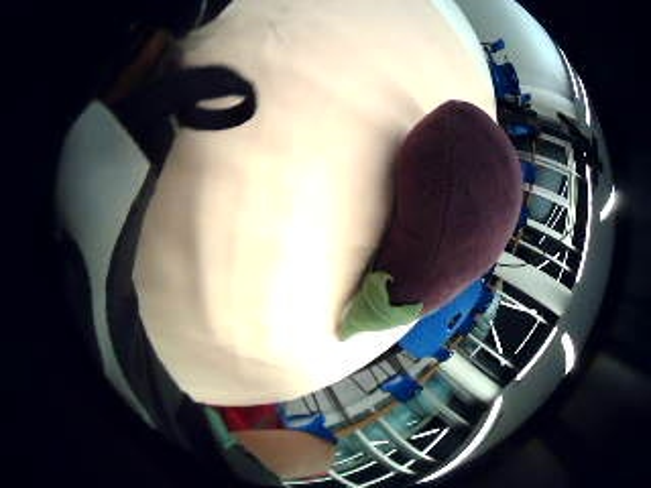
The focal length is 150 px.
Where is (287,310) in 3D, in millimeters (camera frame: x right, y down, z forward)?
(-22, 40, 74)

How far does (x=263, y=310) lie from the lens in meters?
0.066

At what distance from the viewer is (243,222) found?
0.050 m

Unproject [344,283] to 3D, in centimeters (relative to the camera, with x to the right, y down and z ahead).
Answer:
(0.9, 3.0, 9.3)

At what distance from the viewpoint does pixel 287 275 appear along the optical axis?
6.8 cm

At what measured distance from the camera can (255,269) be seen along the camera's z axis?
0.058 m

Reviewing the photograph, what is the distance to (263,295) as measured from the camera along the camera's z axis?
64mm

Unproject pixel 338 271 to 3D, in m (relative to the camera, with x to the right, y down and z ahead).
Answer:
(0.005, 0.021, 0.086)

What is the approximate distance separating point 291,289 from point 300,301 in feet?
0.036

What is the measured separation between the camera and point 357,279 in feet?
0.326

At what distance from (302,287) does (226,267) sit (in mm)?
37

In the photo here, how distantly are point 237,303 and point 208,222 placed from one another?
1.48 inches

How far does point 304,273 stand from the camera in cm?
7.2

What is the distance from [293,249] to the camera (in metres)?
0.065

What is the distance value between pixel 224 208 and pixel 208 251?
0.017 m

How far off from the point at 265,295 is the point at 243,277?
0.015 metres

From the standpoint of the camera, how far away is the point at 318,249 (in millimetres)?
72
